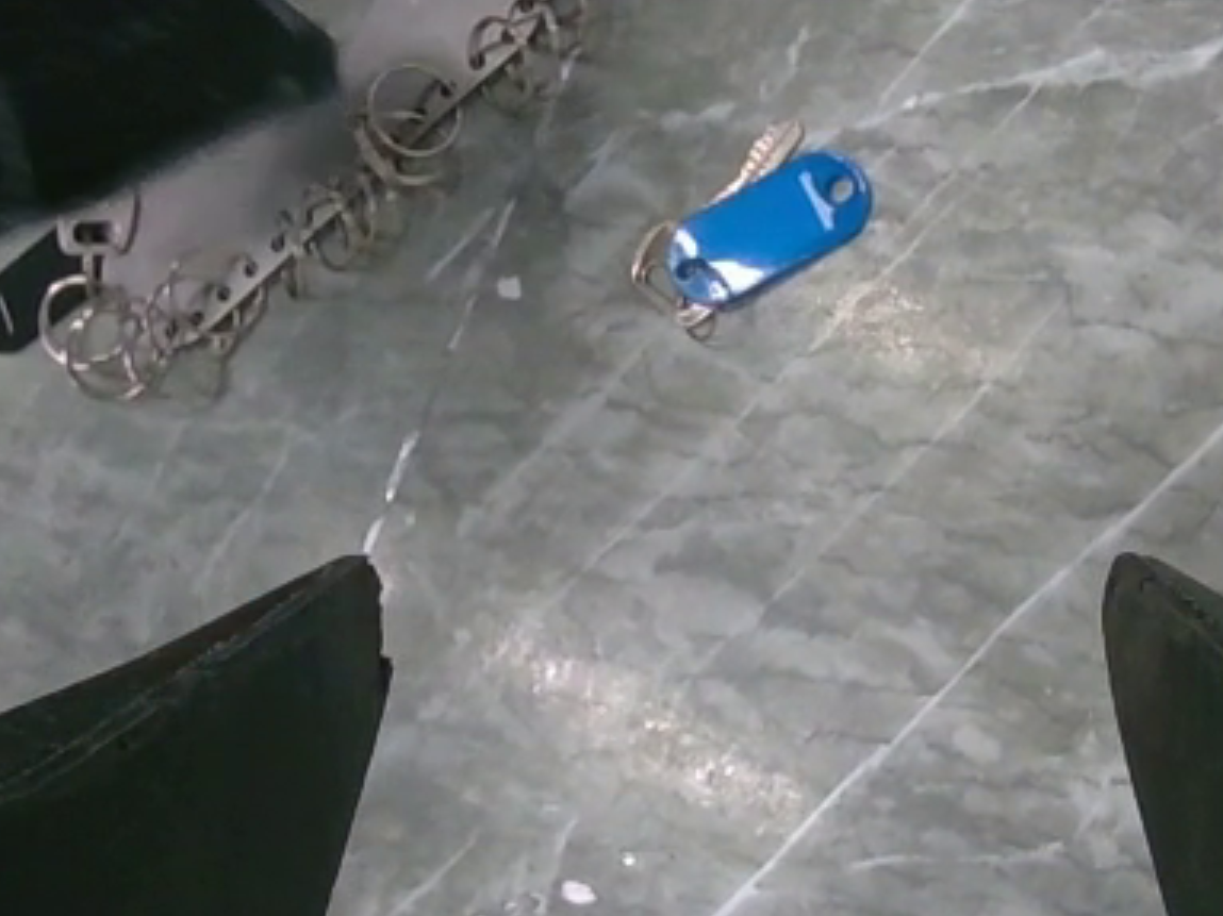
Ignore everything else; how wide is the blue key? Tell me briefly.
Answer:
I'd say 2.3 centimetres.
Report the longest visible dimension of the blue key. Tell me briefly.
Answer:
Around 4.9 centimetres long.
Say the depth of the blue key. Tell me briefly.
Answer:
Its depth is about 28.3 centimetres.
